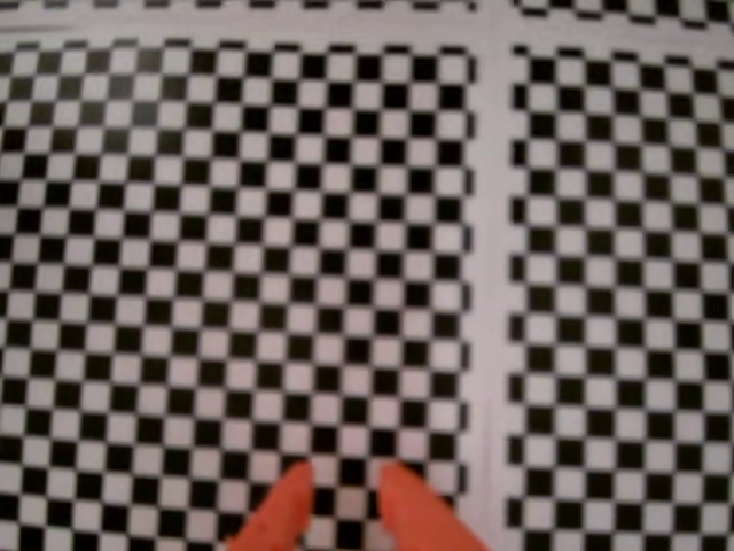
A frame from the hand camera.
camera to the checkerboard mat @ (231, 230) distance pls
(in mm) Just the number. 92
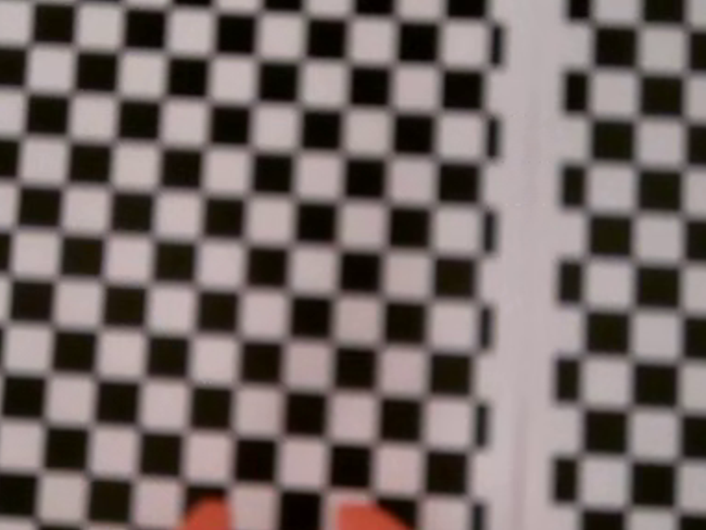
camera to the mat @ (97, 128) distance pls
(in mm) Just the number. 88
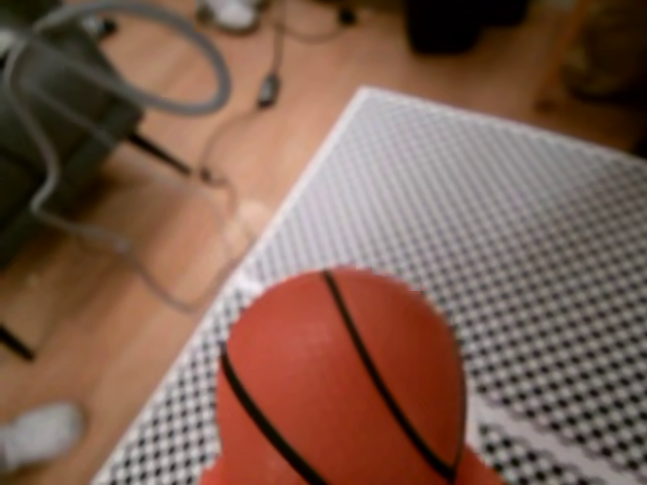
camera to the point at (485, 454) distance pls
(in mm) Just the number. 194
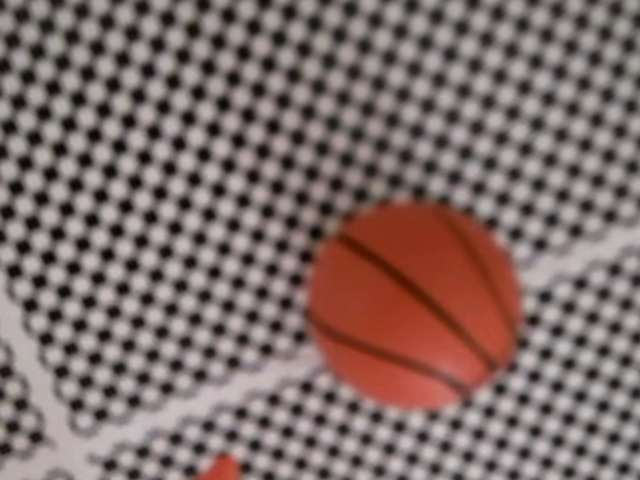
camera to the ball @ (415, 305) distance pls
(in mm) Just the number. 118
